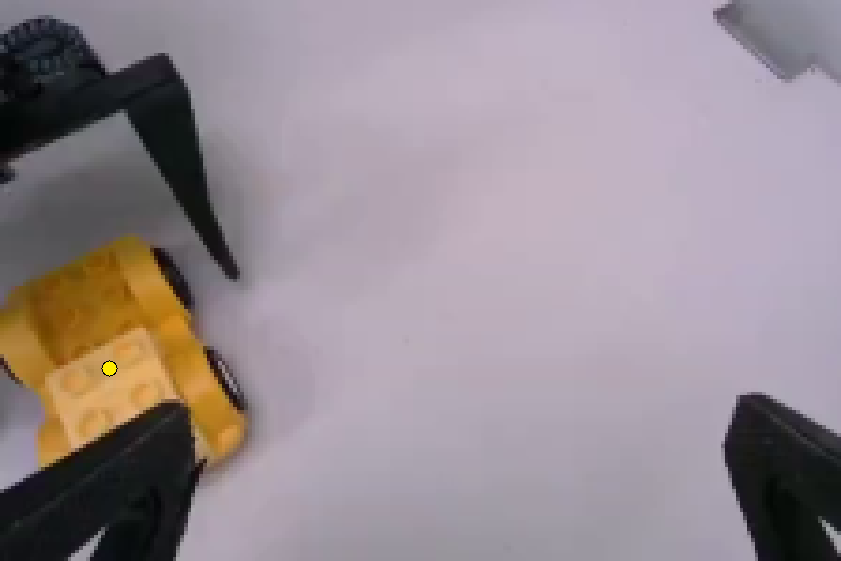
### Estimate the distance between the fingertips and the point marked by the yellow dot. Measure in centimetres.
14.3 centimetres

